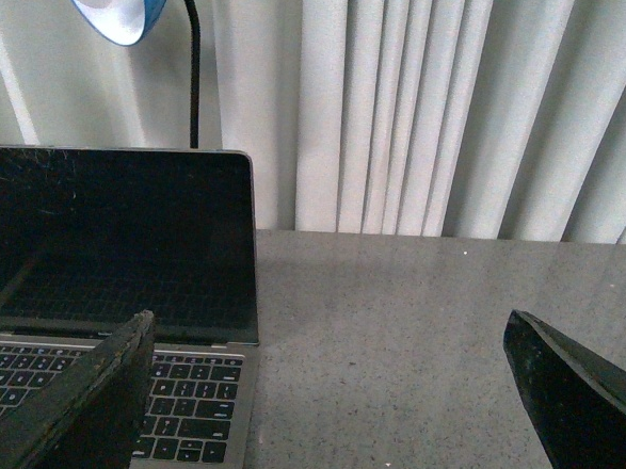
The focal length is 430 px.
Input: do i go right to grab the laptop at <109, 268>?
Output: No
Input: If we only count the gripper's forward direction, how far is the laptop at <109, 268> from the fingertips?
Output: Roughly 233 millimeters ahead of the tips.
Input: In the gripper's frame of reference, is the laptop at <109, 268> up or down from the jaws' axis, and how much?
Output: Move the gripper 150 millimeters down.
